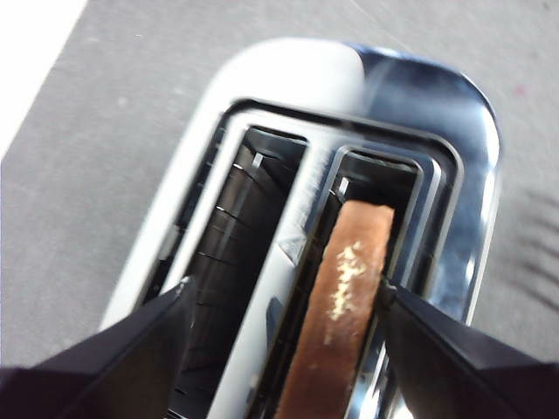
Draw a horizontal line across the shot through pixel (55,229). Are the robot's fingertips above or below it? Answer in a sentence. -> In the shot, the robot's fingertips are below pixel (55,229).
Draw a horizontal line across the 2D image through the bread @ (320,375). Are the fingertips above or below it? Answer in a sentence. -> The fingertips appear above the bread @ (320,375) in the 2D image.
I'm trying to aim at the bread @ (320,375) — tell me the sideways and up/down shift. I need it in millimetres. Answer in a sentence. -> Correction is 11 mm to the right and 21 mm down.
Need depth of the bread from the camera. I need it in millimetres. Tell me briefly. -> Estimated at 125 mm.
